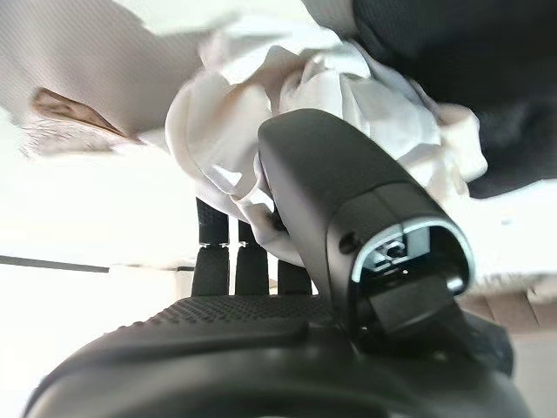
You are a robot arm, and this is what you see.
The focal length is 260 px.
measured depth of pixel (418, 353): 51 mm
pixel (398, 315) range from camera: 52 mm
pixel (434, 340) depth estimate: 51 mm
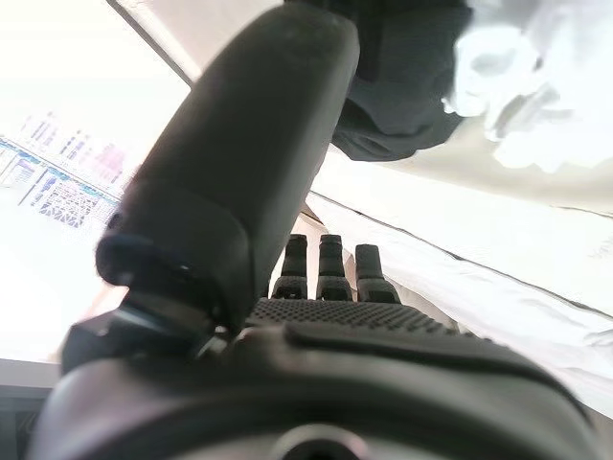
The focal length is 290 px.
measured depth of the black garment at pixel (401, 104): 291 mm
pixel (411, 54) range from camera: 249 mm
pixel (446, 137) depth estimate: 399 mm
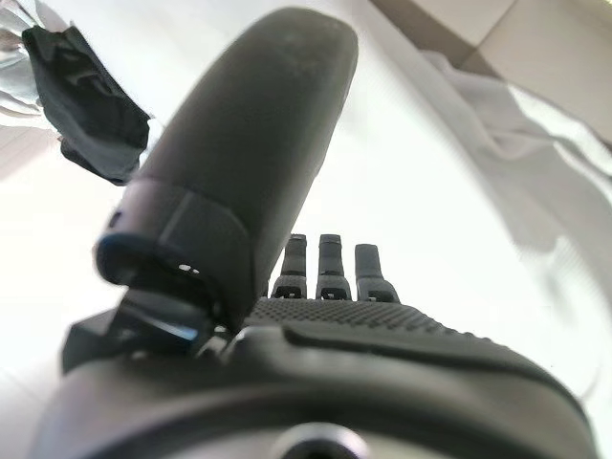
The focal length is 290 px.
measured depth of the black garment at pixel (90, 106): 473 mm
pixel (515, 37) range from camera: 308 mm
pixel (441, 74) depth estimate: 337 mm
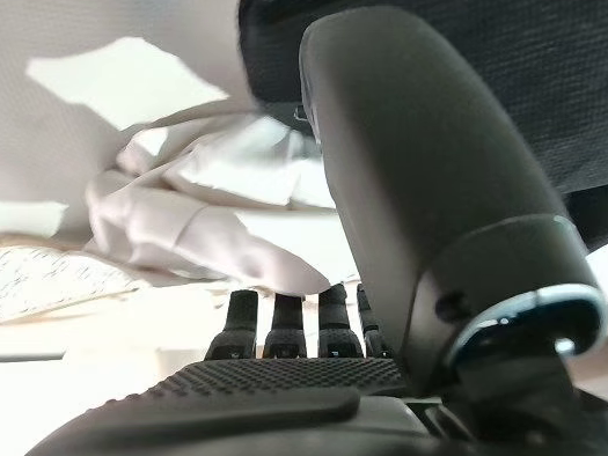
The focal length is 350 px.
measured depth of pixel (424, 256): 55 mm
pixel (424, 160) range from camera: 62 mm
pixel (288, 416) depth estimate: 54 mm
